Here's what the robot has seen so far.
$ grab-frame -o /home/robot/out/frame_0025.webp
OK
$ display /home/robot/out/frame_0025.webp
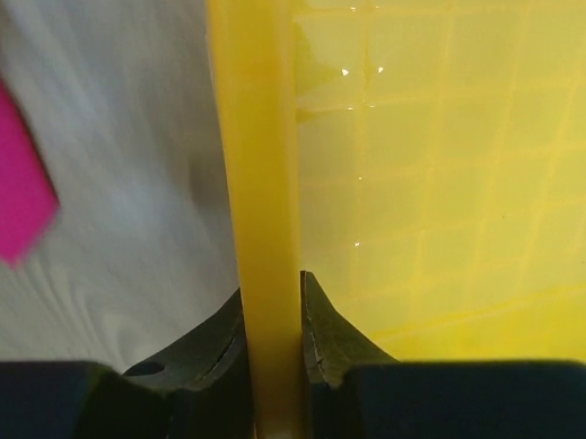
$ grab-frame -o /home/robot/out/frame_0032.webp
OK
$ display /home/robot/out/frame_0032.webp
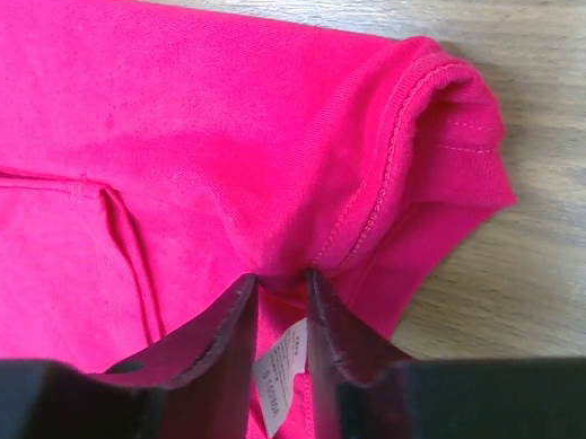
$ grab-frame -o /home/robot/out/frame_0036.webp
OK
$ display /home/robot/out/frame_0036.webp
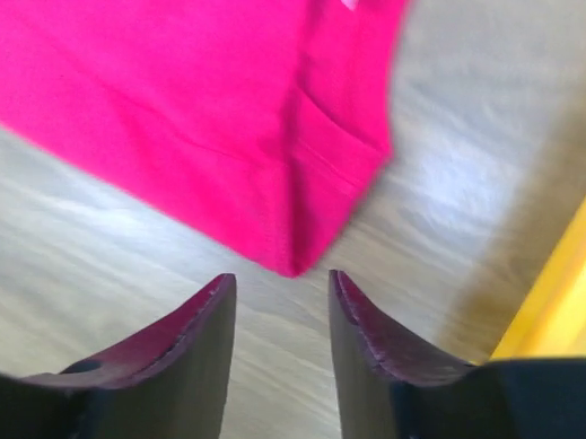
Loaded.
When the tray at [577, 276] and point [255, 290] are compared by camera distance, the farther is point [255, 290].
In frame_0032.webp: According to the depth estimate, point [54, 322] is 23.0 cm from the camera.
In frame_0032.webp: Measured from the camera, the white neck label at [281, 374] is 14.6 cm away.
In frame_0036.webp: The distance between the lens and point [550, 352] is 15.6 cm.
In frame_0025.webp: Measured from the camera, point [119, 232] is 16.8 cm away.
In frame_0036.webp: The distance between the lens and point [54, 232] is 26.4 cm.
